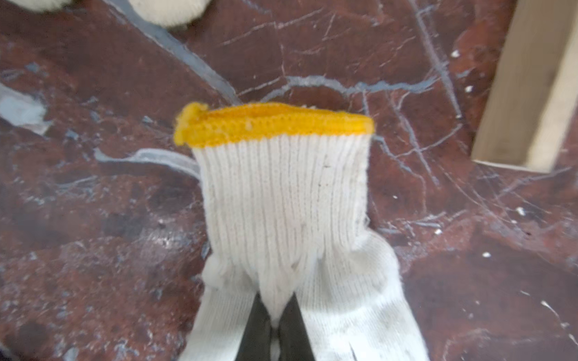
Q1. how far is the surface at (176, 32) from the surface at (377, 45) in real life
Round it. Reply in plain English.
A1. 8 cm or so.

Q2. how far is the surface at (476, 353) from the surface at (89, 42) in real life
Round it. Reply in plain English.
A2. 22 cm or so.

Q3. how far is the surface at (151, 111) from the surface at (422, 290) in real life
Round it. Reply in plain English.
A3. 14 cm or so.

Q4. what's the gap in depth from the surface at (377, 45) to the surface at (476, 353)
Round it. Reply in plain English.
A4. The surface at (476, 353) is farther by 4 cm.

